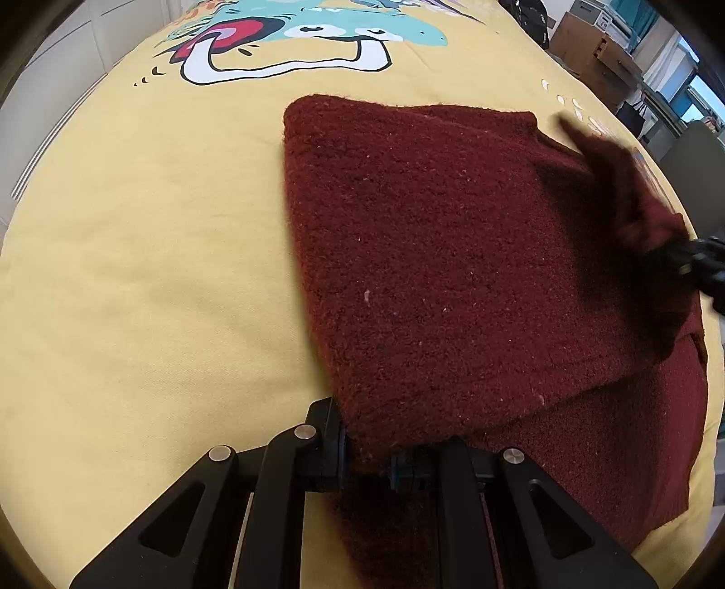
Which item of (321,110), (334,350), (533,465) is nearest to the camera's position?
(533,465)

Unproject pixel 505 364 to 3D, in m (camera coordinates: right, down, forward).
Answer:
(0.059, 0.024, 0.107)

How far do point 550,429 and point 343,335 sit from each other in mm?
105

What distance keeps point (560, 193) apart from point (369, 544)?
0.226 meters

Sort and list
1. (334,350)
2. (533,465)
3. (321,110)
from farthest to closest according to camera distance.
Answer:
(321,110) > (334,350) > (533,465)

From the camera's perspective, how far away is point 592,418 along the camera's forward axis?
0.105 metres

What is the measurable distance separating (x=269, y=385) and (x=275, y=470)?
0.051 m

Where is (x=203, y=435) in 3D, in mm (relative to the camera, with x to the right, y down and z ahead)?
(-68, 54, 95)

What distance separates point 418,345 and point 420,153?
99 mm

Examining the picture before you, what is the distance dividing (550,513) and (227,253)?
0.152m

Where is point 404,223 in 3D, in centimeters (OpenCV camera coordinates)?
(1.8, -3.7, 12.0)

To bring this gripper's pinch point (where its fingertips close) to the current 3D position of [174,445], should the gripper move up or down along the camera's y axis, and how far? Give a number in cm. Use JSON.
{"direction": "down", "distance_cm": 2.6}

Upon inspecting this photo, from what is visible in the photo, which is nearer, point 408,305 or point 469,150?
point 408,305

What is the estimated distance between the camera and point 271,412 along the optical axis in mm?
102

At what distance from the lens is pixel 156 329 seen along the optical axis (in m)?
0.103

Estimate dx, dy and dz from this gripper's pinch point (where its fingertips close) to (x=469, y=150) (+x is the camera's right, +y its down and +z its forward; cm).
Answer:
(6.2, -12.7, 0.8)

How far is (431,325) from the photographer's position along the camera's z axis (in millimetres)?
107

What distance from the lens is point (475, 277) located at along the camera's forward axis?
119 millimetres

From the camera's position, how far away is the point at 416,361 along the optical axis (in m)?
0.099

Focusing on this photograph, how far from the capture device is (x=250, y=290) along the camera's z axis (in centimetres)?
11.2

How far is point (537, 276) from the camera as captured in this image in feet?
0.417

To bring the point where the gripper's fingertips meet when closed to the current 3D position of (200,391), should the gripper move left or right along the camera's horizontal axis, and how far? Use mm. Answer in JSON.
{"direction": "left", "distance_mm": 69}

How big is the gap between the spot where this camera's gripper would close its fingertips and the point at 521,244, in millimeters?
108

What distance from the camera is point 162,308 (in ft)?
0.348

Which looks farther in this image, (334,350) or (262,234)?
(262,234)

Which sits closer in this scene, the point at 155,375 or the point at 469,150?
the point at 155,375

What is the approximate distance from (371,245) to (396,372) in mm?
52
